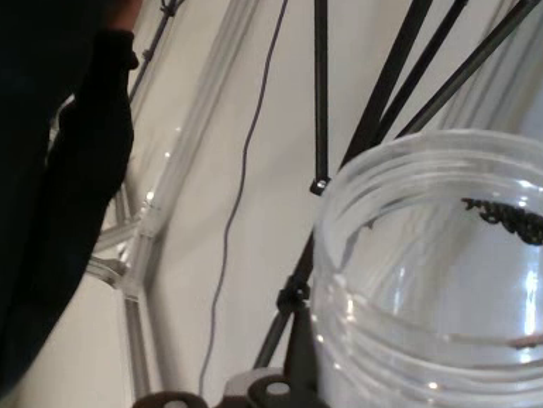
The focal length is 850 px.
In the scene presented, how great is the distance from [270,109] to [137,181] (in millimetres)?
1631

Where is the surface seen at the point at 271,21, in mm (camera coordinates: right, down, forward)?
(0, -534, 2497)

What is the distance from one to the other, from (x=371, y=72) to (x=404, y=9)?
0.139 metres

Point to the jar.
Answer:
(474, 298)

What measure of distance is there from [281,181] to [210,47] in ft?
4.132

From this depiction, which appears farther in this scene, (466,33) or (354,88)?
(354,88)

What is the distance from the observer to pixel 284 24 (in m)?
2.364

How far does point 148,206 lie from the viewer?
9.916 feet

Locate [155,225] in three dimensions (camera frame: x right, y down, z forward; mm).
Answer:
(-410, 75, 3031)

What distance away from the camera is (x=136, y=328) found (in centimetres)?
275.3

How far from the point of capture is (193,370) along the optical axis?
2.166 meters

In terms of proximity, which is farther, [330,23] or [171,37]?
[171,37]

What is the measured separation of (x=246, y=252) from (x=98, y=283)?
148.1cm

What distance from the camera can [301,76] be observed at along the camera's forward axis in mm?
2090

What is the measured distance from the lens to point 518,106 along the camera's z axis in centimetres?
110.2

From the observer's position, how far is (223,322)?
81.80 inches

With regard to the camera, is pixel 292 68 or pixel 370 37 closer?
pixel 370 37

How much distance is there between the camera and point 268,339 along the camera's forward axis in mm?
1012
